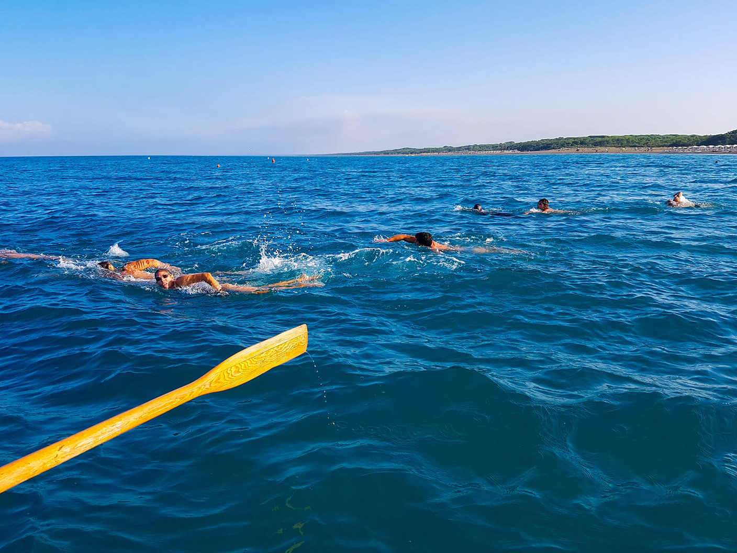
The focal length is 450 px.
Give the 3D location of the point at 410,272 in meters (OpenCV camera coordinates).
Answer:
(1.20, -0.13, 12.84)

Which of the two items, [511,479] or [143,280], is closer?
[511,479]

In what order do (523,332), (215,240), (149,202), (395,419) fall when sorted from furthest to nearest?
(149,202) → (215,240) → (523,332) → (395,419)

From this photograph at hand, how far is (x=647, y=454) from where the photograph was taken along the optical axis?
5.27 metres

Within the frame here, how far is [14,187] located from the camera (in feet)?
139

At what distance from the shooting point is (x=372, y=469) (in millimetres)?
5071

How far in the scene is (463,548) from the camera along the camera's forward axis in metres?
4.09

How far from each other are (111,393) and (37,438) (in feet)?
4.03

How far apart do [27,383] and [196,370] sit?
273 centimetres

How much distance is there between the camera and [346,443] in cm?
555

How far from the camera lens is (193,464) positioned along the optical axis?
526cm

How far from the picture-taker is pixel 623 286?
11.0 metres

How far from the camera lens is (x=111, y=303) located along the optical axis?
36.5ft

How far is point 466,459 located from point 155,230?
64.9ft

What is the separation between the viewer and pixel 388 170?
75372mm

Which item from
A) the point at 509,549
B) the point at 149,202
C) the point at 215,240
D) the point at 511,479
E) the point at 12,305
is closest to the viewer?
the point at 509,549

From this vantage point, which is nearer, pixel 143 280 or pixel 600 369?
pixel 600 369

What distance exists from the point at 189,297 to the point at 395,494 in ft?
27.2

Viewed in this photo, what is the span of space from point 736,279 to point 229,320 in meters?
12.3

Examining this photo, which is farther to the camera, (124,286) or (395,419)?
(124,286)

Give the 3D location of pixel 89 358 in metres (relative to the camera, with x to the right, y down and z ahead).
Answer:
(-5.04, 1.48, 8.14)

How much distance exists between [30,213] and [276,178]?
33.8 metres

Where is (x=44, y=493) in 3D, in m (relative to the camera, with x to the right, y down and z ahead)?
(-3.52, 2.35, 4.90)
